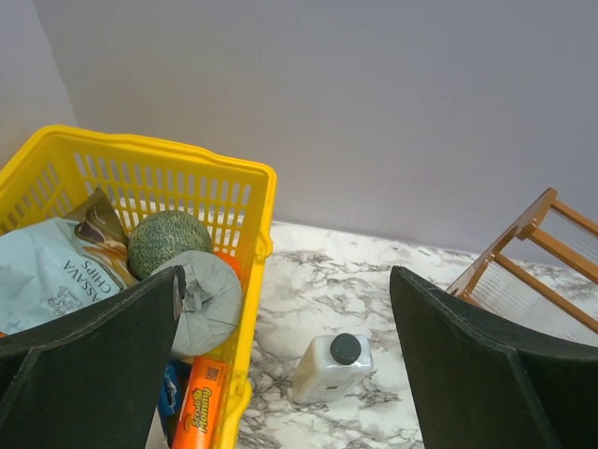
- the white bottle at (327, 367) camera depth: 43.8 cm
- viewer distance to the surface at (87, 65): 52.7 cm
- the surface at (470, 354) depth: 7.9 cm
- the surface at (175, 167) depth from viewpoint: 51.3 cm
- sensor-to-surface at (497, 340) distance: 7.4 cm
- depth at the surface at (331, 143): 61.7 cm
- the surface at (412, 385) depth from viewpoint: 12.1 cm
